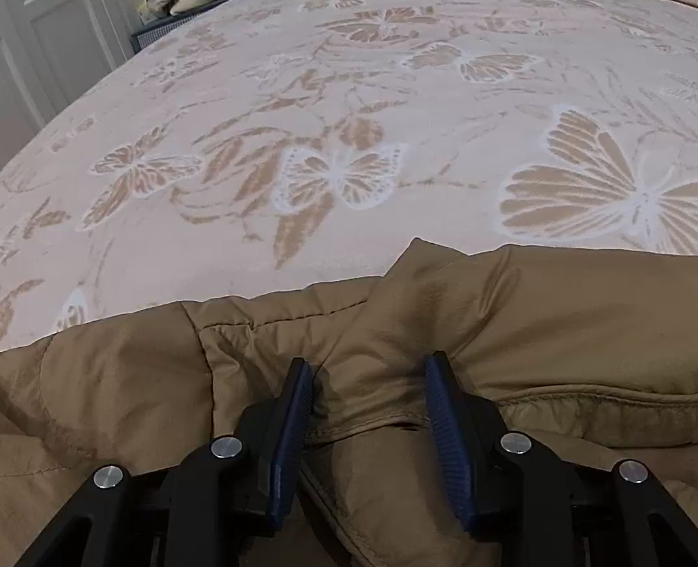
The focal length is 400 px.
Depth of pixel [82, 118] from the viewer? Around 39.0 centimetres.
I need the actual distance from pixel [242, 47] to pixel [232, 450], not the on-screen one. Around 48.9 centimetres.
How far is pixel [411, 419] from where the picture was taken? Around 10.7 centimetres.
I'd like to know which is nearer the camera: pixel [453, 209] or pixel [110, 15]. Pixel [453, 209].
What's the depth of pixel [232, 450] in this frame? Around 7.5 centimetres.
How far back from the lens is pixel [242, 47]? Around 42.5 centimetres.
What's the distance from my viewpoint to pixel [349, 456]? Around 10.4 centimetres.
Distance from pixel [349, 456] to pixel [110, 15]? Around 163.0 centimetres.
